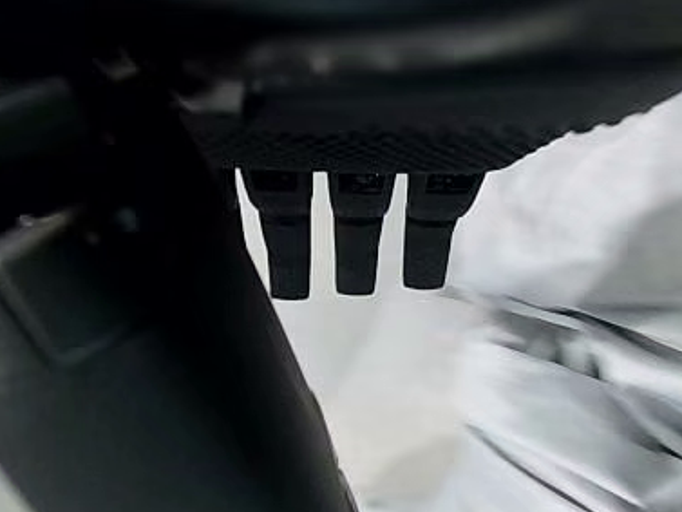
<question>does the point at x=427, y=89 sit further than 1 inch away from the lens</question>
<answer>yes</answer>
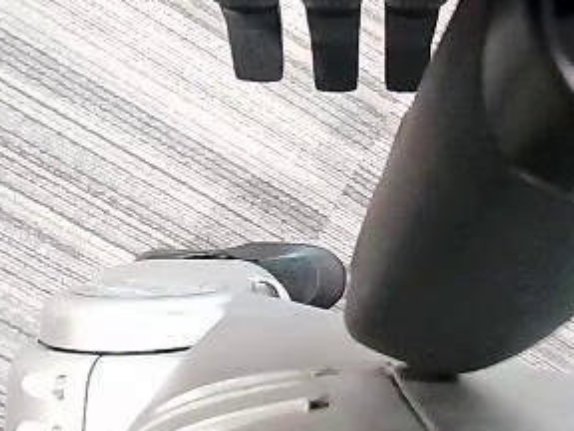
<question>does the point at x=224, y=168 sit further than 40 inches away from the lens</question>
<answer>no</answer>
